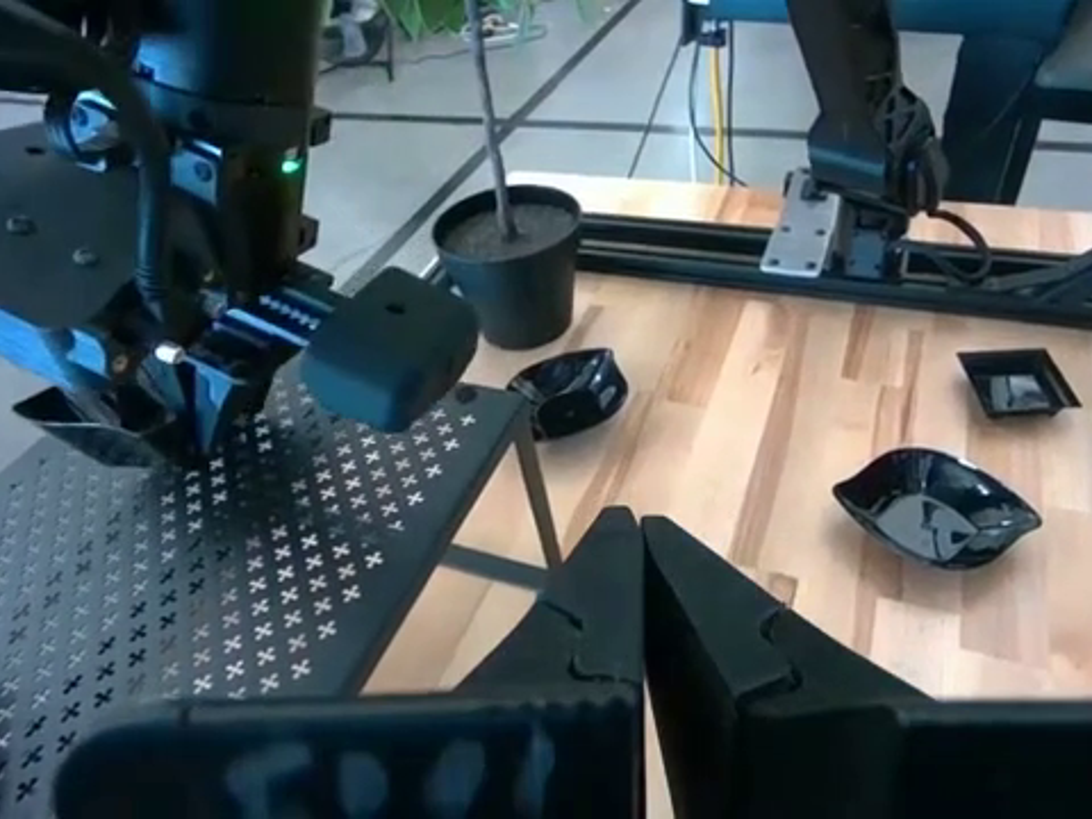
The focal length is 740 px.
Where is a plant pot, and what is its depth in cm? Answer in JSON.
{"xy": [510, 276], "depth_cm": 56.0}
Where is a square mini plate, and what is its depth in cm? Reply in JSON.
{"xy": [1015, 376], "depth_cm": 51.1}
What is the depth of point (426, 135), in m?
3.087
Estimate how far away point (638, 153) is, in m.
2.740
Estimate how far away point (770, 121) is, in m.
2.774
